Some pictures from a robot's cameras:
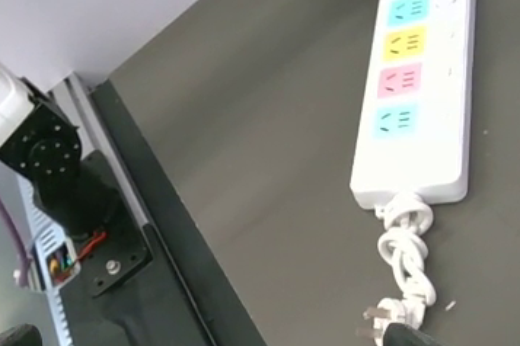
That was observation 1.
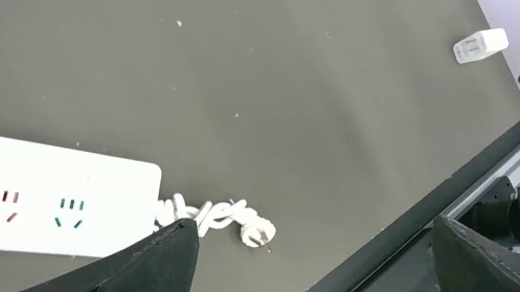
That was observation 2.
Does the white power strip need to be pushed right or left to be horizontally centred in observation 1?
left

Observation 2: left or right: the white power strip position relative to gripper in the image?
left

